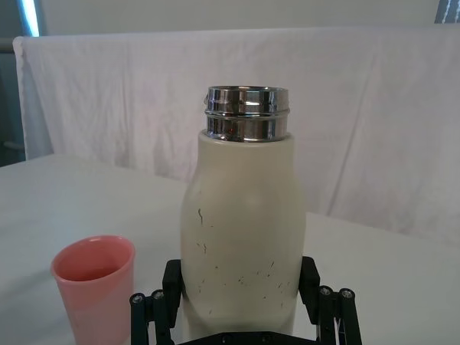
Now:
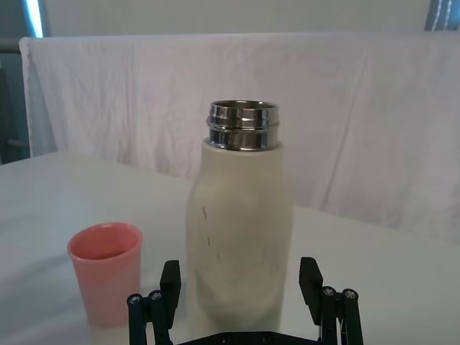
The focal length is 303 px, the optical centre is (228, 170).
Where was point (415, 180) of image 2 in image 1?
[428, 183]
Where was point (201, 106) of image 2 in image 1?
[200, 105]
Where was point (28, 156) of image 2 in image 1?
[24, 159]
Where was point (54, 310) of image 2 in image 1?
[40, 333]
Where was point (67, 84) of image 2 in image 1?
[63, 85]
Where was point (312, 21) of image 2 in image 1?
[315, 16]
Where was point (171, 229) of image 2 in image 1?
[169, 238]
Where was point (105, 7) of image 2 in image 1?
[101, 5]
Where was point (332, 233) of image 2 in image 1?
[340, 240]
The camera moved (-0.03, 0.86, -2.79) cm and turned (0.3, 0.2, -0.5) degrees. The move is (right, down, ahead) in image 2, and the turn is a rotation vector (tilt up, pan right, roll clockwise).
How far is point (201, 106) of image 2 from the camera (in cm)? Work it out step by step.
Match in image 1: (200, 105)
Lens distortion: small
Corrected for the turn = (200, 105) rotated by (-0.3, -0.2, 0.5) degrees = (200, 106)
Parallax in x = 200 - 201 = -1 px, too small to triangulate
Depth ≈ 68.1 cm
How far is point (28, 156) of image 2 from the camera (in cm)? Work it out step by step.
Match in image 1: (24, 159)
Lens distortion: small
Corrected for the turn = (24, 159) rotated by (-0.3, -0.2, 0.5) degrees = (23, 159)
Parallax in x = 23 - 28 = -5 px, too small to triangulate
Depth ≈ 118.1 cm
